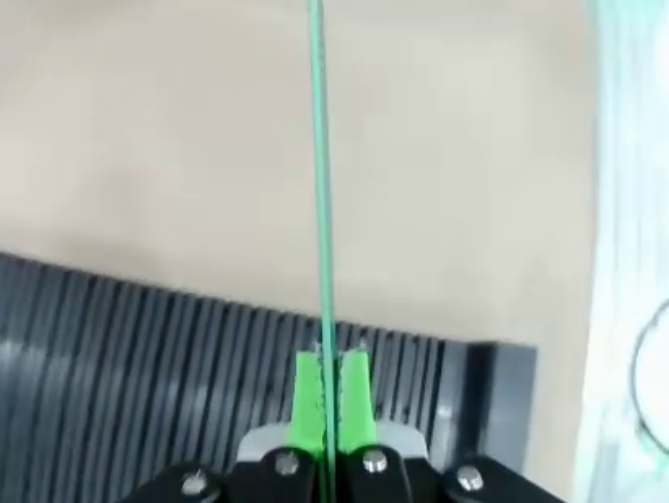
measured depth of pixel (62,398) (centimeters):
30
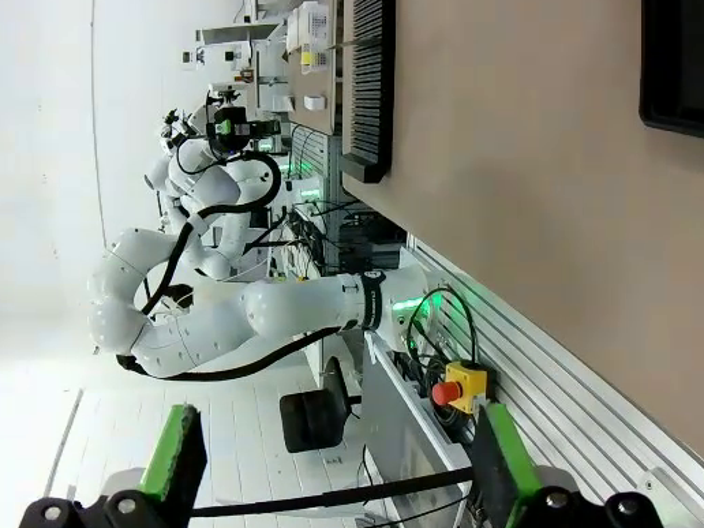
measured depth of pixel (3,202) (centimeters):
437
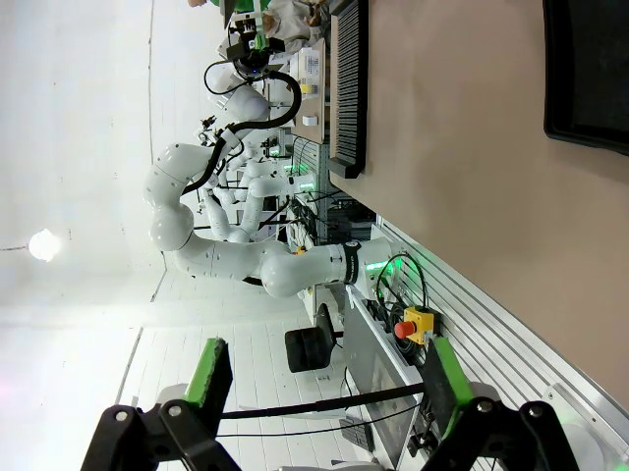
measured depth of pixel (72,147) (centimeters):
425
